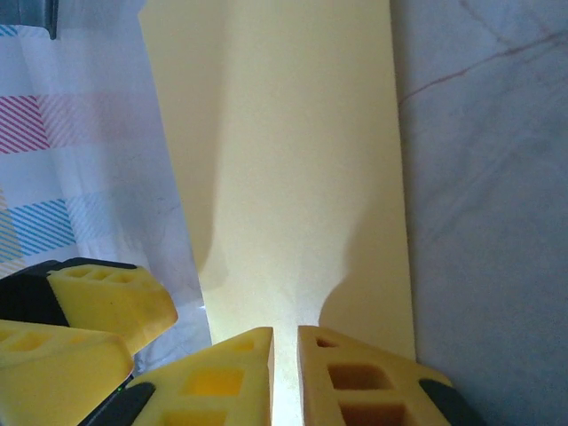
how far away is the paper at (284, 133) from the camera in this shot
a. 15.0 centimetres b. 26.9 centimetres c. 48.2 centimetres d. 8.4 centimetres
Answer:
d
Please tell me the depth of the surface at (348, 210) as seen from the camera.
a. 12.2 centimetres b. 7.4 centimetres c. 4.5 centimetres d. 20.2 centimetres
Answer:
b
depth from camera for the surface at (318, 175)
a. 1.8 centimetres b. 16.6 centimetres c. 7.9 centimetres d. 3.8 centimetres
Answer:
c
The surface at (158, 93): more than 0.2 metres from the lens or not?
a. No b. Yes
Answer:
a
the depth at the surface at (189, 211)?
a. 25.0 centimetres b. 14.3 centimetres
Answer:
b
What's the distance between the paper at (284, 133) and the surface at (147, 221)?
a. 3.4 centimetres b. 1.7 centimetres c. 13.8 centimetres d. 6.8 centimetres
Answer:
c
